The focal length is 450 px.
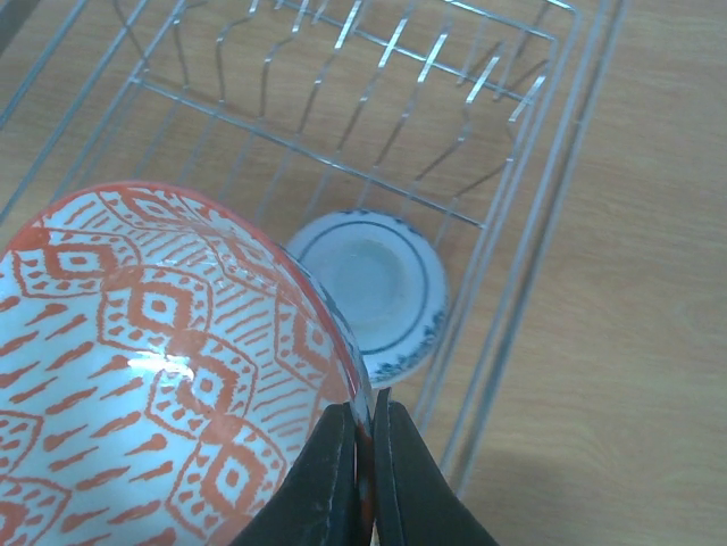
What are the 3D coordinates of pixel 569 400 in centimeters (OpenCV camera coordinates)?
(14.8, 9.3, 31.3)

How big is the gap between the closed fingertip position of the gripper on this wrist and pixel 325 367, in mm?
34

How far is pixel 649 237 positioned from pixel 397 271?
0.23m

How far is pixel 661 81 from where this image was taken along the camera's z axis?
0.38 meters

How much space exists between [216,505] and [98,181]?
0.28 metres

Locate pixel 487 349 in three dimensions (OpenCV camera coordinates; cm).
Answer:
(9.0, 5.6, 31.5)

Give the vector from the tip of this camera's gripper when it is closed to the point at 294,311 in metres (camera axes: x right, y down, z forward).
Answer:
(-0.020, -0.022, 0.035)

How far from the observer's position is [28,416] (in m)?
0.13

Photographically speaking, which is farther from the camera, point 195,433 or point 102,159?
point 102,159

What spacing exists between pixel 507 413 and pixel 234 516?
227 mm

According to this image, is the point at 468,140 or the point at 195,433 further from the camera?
the point at 468,140

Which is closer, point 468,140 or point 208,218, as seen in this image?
point 208,218

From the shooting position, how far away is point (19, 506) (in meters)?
0.13

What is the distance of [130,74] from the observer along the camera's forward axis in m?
0.35

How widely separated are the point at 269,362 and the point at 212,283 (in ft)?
0.10

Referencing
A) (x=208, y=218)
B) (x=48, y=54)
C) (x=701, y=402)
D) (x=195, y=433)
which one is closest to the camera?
(x=208, y=218)

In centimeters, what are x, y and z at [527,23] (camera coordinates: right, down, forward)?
(14.4, -21.2, 38.1)

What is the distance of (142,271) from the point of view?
0.445 feet

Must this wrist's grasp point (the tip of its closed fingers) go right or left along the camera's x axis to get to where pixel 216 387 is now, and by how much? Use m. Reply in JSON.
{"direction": "left", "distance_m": 0.047}

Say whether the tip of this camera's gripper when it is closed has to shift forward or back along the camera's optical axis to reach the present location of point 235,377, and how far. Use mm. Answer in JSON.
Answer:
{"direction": "forward", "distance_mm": 46}

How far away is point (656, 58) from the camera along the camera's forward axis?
1.246 ft

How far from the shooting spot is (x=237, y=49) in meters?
0.36

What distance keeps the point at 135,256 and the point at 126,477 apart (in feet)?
0.23

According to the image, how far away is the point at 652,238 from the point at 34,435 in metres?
0.39

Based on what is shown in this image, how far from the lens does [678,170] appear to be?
1.174 feet

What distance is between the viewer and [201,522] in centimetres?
13.3

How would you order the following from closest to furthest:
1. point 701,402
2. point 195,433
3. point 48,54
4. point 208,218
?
point 208,218 < point 195,433 < point 701,402 < point 48,54
